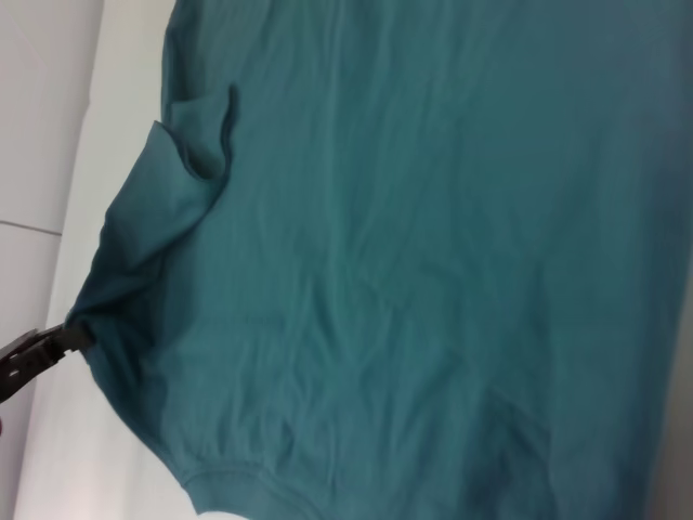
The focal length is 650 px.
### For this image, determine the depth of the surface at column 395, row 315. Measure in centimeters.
The depth is 34.7 centimeters.

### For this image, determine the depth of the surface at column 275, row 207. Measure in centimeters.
The depth is 44.3 centimeters.

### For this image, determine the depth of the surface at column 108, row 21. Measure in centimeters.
The depth is 91.2 centimeters.

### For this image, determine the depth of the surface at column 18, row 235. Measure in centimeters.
The depth is 89.9 centimeters.

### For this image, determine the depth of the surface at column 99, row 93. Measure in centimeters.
The depth is 87.4 centimeters.

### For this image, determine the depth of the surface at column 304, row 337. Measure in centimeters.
The depth is 39.5 centimeters.

